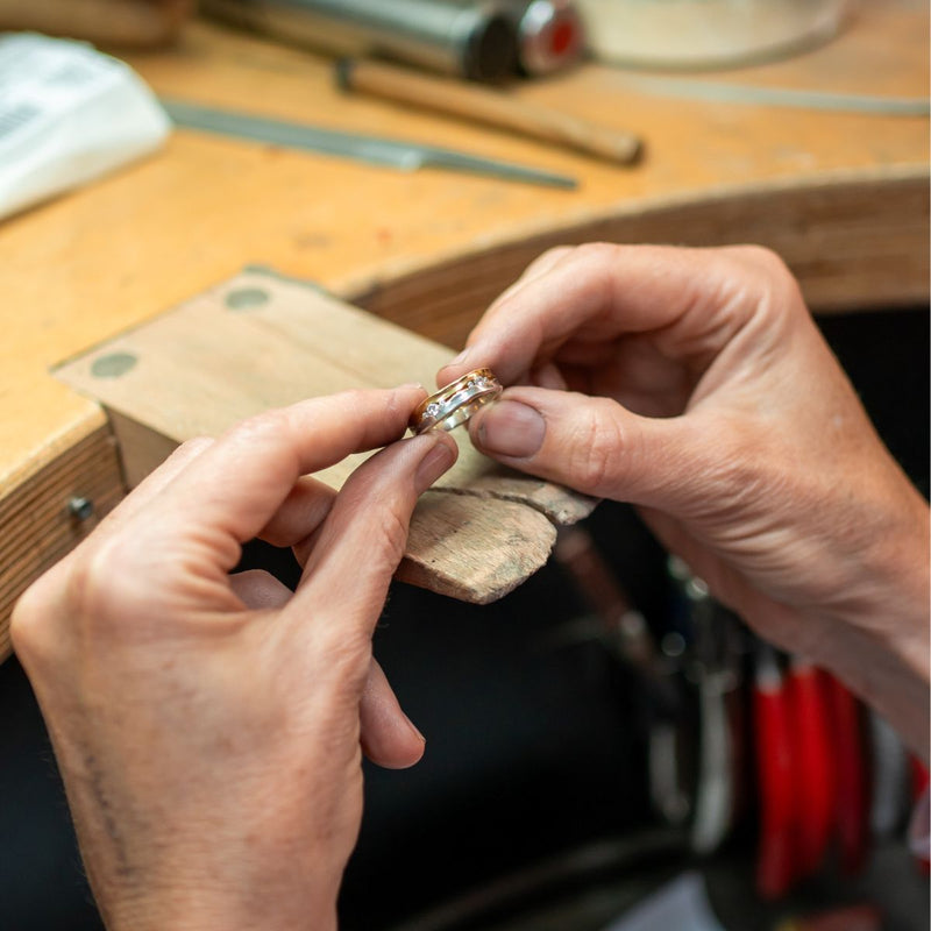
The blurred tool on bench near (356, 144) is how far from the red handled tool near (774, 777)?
29.4 cm
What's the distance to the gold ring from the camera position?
33.5 cm
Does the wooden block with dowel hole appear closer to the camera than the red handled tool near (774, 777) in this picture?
Yep
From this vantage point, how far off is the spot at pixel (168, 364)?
38.3 cm
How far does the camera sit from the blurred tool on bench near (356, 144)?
49.1 cm
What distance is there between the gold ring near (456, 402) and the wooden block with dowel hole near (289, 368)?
6.1 cm
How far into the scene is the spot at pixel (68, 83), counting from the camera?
48.2 cm
